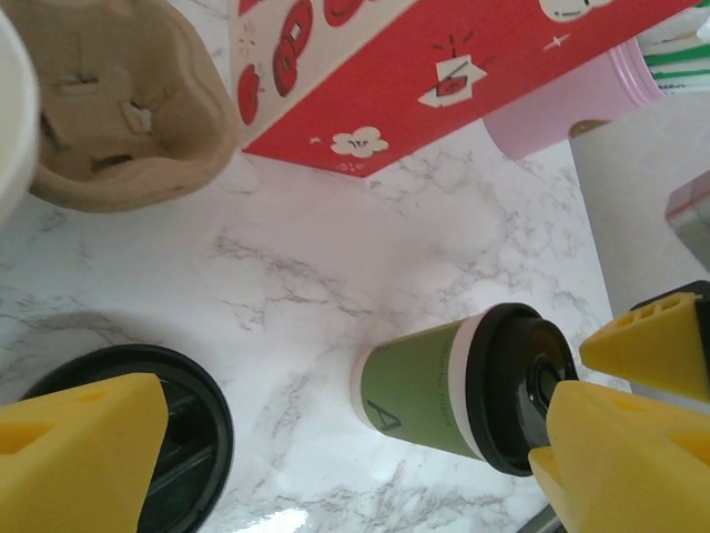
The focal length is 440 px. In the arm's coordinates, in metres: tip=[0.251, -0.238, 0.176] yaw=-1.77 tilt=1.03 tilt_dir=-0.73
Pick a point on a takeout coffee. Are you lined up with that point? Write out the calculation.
Takeout coffee: at (444, 383)
Spot straight below the gripper: (179, 400)
Offset right in the picture ≈ 0.117 m
Offset up in the picture ≈ 0.009 m
Picture right, in the arm's axes = (cos(yaw), sin(yaw)) = (cos(-1.77), sin(-1.77)) = (-0.198, -0.980)
Picture up, in the arm's axes = (-sin(yaw), cos(yaw)) = (0.980, -0.198)
Move = offset right × picture right + offset up × picture up = 0.117 × (-0.198, -0.980) + 0.009 × (0.980, -0.198) = (-0.014, -0.116) m
New position = tip + move = (0.251, -0.238) + (-0.014, -0.116) = (0.237, -0.354) m
Distance to move = √((-0.014)² + (-0.116)²) = 0.117 m
Lined up (within 0.02 m)? 0.117 ≥ 0.02, so no
